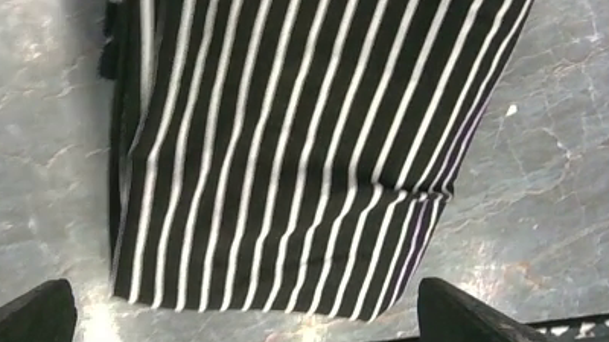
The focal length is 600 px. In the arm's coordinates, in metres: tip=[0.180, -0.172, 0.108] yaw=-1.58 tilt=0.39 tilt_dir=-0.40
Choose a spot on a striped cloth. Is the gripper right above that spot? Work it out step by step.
Striped cloth: pixel (318, 9)
Where the gripper would land: (212, 173)
Error right in the image: about 0.036 m
Error up in the image: about 0.054 m
Image right, in the arm's axes = (cos(yaw), sin(yaw)) = (cos(-1.58), sin(-1.58)) = (-0.009, -1.000)
Image up, in the arm's axes = (-sin(yaw), cos(yaw)) = (1.000, -0.009)
Move = error right * image right + error up * image up = 0.036 * (-0.009, -1.000) + 0.054 * (1.000, -0.009) = (0.054, -0.036) m
Target = tip + move = (0.180, -0.172) + (0.054, -0.036) = (0.234, -0.208) m
Length of the move = sqrt(0.054^2 + (-0.036)^2) = 0.065 m
Lined up (within 0.02 m)? 0.065 >= 0.02, so no
